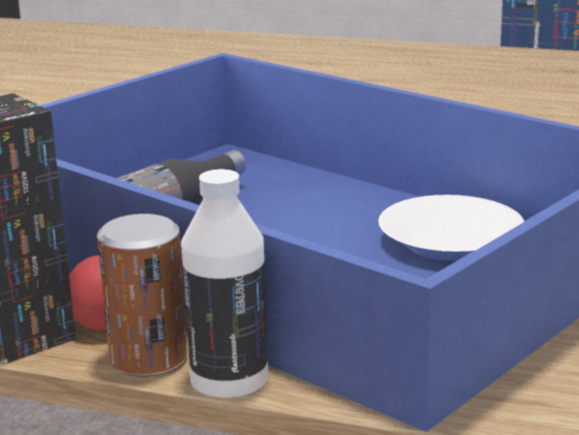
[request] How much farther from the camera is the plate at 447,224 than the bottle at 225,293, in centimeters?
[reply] 33.3 cm
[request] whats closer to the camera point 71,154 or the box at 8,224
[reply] The box at 8,224
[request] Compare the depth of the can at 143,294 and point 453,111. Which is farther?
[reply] Point 453,111
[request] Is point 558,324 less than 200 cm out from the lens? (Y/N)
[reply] Y
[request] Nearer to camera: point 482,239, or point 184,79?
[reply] Point 482,239
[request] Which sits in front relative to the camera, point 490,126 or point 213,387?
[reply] Point 213,387
